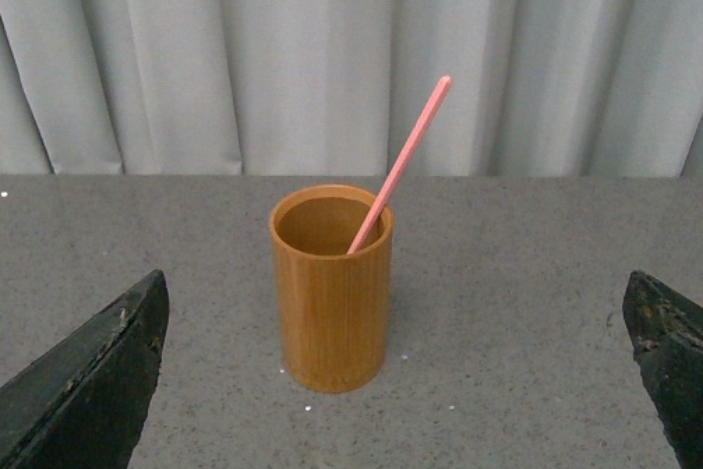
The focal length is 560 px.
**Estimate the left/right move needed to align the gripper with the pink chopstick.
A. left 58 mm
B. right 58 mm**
B

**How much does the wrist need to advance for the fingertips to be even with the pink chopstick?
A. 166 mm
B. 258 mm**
B

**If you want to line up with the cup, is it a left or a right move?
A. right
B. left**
B

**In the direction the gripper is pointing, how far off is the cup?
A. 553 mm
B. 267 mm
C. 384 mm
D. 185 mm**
D

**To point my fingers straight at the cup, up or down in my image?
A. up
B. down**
B

